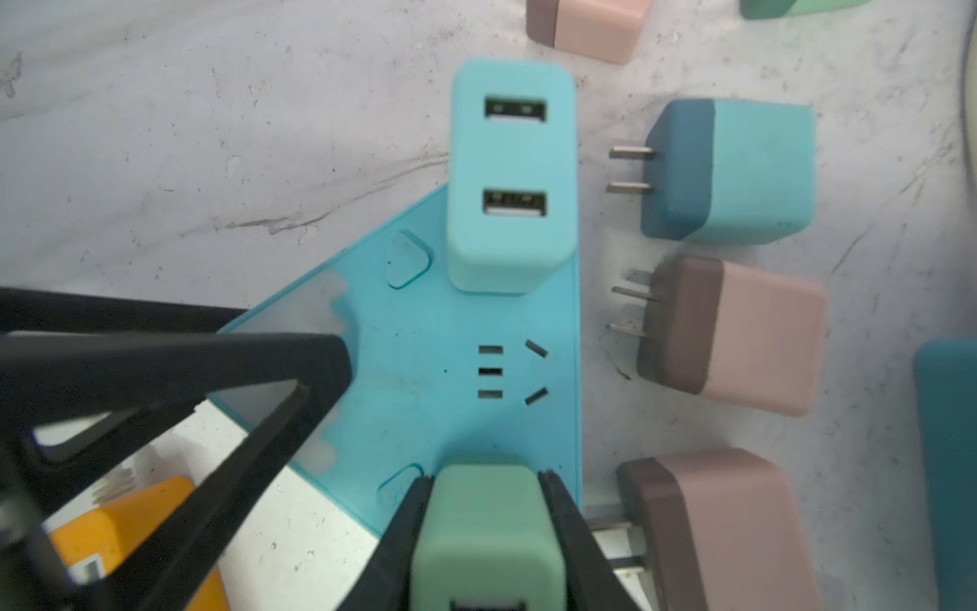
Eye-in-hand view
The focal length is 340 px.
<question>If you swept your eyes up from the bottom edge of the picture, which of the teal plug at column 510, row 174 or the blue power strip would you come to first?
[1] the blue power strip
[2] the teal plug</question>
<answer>1</answer>
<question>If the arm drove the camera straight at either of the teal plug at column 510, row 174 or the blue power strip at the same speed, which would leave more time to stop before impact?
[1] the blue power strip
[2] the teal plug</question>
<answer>1</answer>
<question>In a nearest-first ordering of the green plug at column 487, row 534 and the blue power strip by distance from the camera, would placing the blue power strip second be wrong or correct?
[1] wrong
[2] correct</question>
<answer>2</answer>
